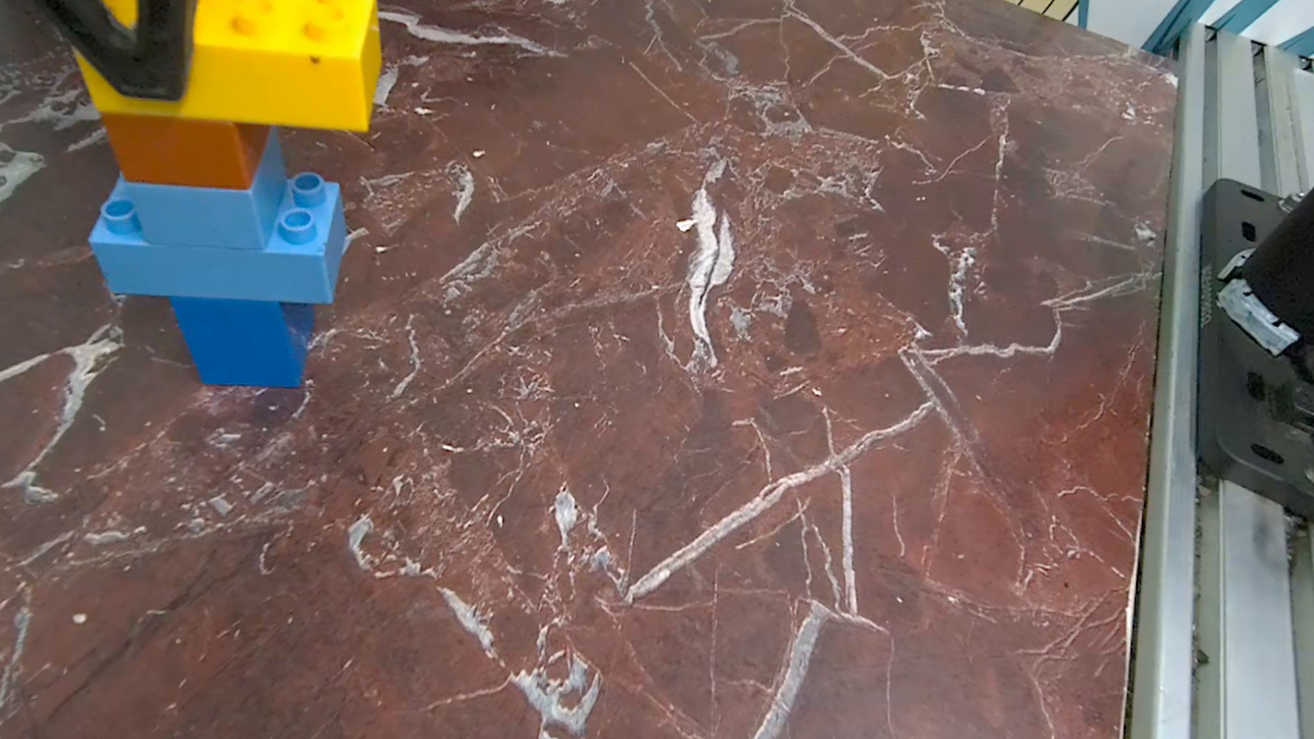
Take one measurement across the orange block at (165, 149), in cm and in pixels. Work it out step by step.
Physical size ≈ 3.6 cm
Opposite edges: (112, 146), (260, 157)
Apparent size = √((260 − 112)² + (157 − 146)²) = 148 px
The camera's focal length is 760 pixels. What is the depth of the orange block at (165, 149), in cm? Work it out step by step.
Distance = focal length × physical size ÷ apparent size = 760 × 3.6 ÷ 148 = 18.5 cm
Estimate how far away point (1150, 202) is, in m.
0.391
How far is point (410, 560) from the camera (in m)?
0.226
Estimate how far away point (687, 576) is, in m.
0.234
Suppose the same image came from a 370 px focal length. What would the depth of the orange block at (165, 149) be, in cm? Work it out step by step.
Distance = focal length × physical size ÷ apparent size = 370 × 3.6 ÷ 148 = 9.0 cm
